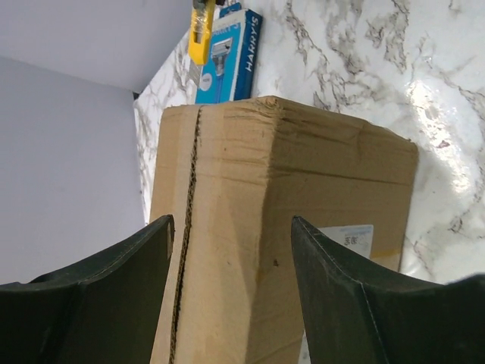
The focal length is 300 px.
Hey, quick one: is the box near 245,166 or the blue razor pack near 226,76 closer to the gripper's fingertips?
The box
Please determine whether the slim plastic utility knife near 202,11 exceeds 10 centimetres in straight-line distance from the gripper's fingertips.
Yes
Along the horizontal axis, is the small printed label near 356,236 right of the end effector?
Yes
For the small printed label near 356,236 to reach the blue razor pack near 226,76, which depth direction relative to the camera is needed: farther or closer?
Farther
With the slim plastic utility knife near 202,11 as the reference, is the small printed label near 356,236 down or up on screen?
Down
